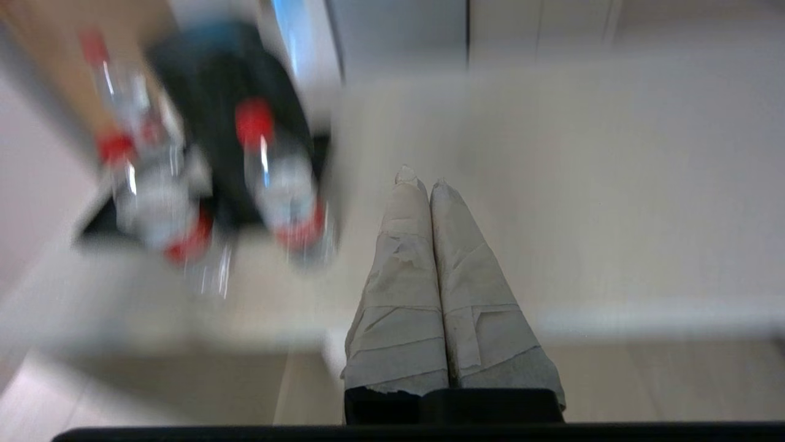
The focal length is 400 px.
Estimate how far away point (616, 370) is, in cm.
113.0
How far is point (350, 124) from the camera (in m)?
0.710
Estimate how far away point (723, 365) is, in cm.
113.0
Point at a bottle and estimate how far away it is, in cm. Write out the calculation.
Location: (292, 207)
Edges: (251, 194), (312, 171)
Span in pixels = sqrt((312 - 251)^2 + (194 - 171)^2) = 65 px
Physical span ≈ 6.5 cm
Depth = focal length * physical span / span in pixels = 400 * 6.5 / 65 = 40.0 cm
